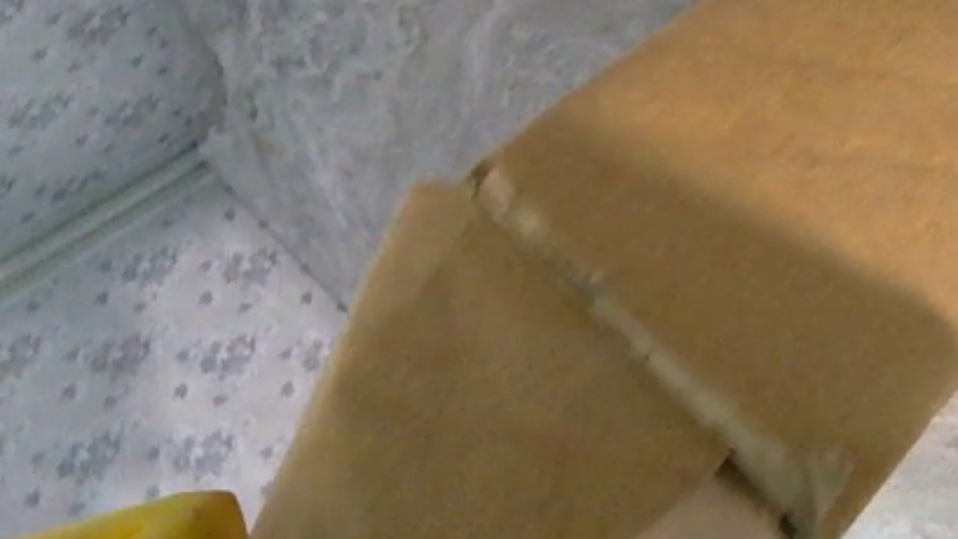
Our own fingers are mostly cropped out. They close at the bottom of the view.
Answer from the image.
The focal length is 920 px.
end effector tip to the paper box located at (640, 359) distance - 0.019 m.
